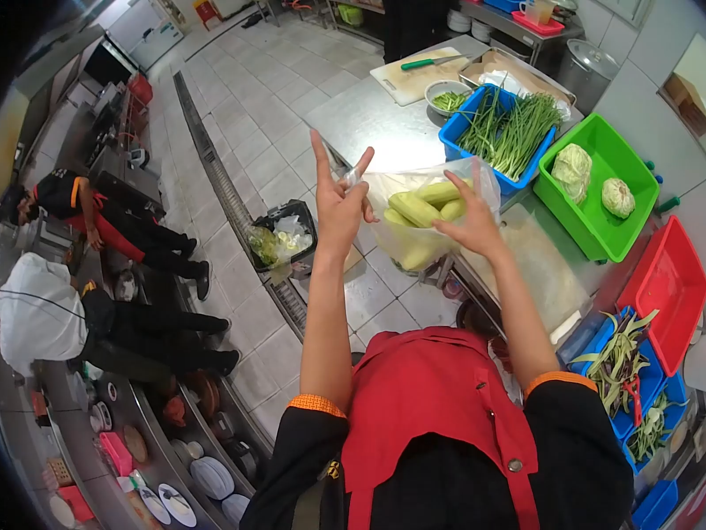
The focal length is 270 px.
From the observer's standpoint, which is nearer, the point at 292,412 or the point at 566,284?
the point at 292,412

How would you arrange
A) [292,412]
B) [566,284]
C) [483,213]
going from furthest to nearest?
[566,284], [483,213], [292,412]

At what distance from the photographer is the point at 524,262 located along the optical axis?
563 millimetres

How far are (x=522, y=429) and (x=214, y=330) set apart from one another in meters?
1.902

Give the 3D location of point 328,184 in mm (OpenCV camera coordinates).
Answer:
(-32, -101, 333)

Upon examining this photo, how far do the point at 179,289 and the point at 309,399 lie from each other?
1831mm

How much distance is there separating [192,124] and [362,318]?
8.943 ft

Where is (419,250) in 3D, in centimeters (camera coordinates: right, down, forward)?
(12.8, -2.9, 51.2)

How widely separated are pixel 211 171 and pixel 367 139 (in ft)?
6.495

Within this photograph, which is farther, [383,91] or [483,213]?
[383,91]

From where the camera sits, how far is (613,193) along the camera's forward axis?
47.1cm

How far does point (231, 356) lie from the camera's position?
1597mm

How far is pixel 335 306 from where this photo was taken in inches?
14.22

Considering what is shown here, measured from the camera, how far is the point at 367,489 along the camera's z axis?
180 mm

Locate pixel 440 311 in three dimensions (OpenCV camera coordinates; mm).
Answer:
(461, 249, 1381)

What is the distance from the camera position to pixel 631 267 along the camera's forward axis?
48.2 centimetres

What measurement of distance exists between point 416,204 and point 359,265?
1073 mm

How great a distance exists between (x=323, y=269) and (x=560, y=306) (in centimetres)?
58.3

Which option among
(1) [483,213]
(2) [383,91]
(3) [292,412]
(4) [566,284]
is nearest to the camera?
(3) [292,412]

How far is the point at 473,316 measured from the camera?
3.981 feet

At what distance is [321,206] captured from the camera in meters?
0.337

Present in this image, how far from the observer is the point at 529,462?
155mm
